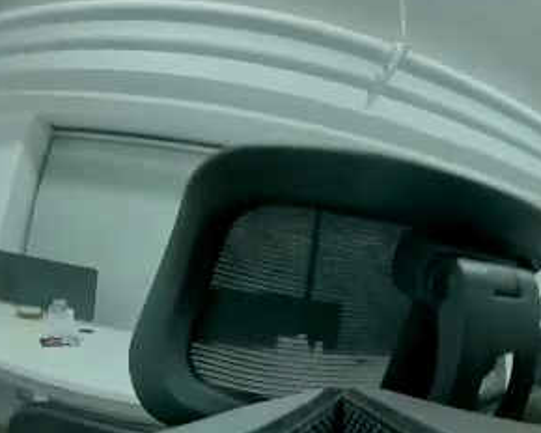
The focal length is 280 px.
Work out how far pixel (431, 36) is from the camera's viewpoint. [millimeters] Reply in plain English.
Pixel (431, 36) lies at roughly 1600 mm from the camera.
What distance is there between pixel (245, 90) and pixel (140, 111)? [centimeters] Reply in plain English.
Taking depth into account, pixel (245, 90) and pixel (140, 111) are 58.6 cm apart.
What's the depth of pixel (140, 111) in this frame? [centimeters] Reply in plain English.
Pixel (140, 111) has a depth from the camera of 150.8 cm.
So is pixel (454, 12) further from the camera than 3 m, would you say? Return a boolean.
False
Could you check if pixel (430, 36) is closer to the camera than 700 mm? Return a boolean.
False
